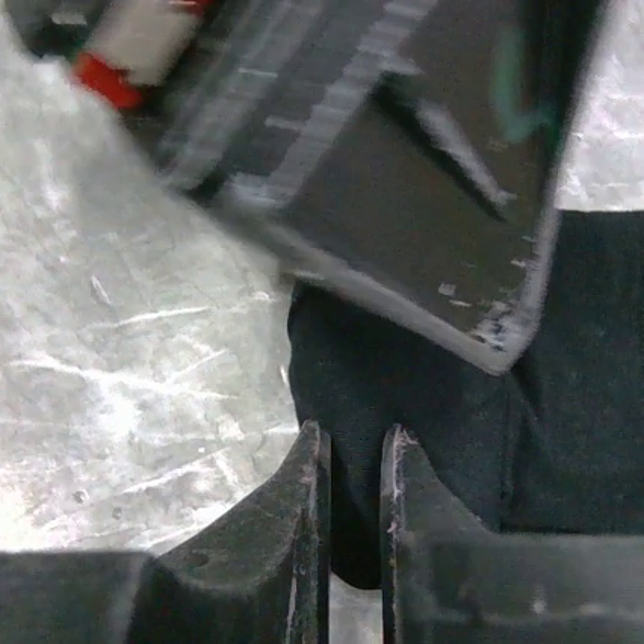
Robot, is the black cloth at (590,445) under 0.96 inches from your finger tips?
No.

